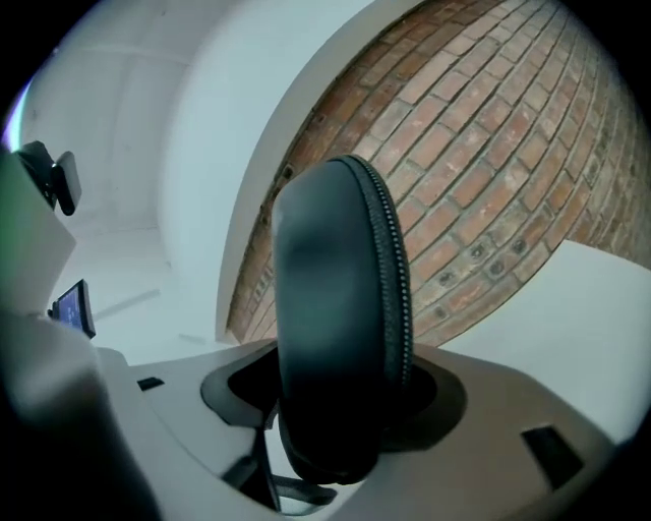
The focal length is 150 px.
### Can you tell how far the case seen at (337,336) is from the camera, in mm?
approximately 65 millimetres

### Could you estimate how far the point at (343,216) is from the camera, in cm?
approximately 6.8 centimetres

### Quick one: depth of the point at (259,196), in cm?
approximately 41.6 centimetres

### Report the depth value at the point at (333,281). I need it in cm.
approximately 6.8 centimetres

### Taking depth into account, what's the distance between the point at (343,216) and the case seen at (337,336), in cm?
approximately 5.4 centimetres

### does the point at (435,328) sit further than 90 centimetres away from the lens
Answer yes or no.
no

